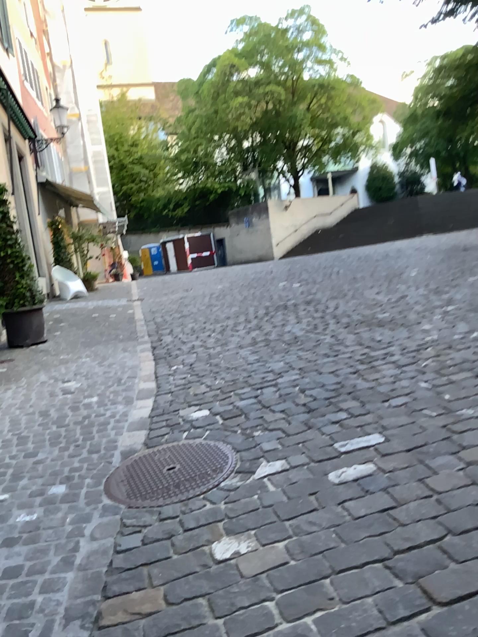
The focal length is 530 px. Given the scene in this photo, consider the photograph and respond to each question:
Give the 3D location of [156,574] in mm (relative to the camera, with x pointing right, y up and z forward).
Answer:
(-305, -990, 1984)

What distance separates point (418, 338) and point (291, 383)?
1.28 metres

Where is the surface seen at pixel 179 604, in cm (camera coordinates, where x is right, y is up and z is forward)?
(-20, -101, 182)

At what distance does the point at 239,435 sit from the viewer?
3.10 m

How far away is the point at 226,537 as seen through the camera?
6.99ft

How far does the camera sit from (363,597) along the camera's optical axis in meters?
1.69

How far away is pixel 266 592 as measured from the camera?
1.79m

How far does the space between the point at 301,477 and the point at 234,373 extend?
1868 mm

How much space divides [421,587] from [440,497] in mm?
542

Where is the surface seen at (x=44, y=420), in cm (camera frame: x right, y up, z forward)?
(-137, -78, 376)

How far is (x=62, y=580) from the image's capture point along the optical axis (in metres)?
2.02

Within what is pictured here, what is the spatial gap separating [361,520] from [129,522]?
1016mm

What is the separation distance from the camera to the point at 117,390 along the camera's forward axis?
4309 mm

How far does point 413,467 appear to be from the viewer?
2406 mm

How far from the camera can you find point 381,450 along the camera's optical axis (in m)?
2.61

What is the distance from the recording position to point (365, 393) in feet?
11.1

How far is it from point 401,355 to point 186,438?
181cm

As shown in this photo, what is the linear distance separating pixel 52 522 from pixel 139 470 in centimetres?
54
